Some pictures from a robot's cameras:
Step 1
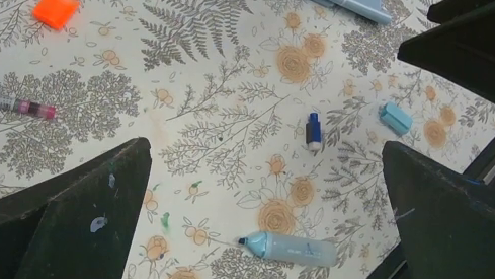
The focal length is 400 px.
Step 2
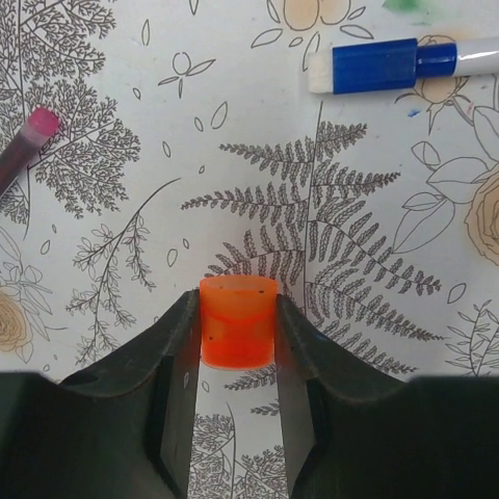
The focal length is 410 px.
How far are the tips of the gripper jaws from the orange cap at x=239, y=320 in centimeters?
Looks like 1.2 centimetres.
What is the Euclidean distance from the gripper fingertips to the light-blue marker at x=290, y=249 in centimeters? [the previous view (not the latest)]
About 25.6 centimetres.
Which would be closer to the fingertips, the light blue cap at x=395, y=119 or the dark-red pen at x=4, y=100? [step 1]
It would be the dark-red pen.
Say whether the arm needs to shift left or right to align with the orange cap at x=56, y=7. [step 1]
Pretty sure it's left.
